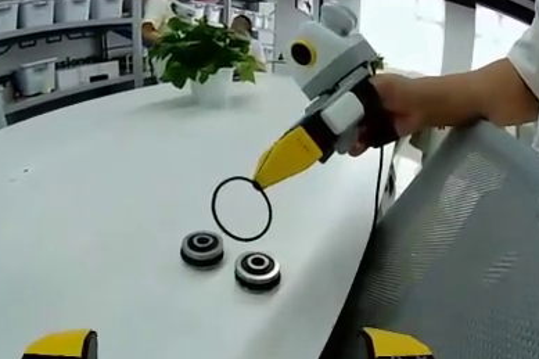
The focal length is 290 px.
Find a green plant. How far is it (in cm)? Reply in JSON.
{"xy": [200, 49], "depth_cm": 82.3}
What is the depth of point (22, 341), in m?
0.18
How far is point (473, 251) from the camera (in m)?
0.17
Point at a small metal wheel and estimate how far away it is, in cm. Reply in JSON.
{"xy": [200, 247], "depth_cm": 27.9}
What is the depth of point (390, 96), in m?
0.23
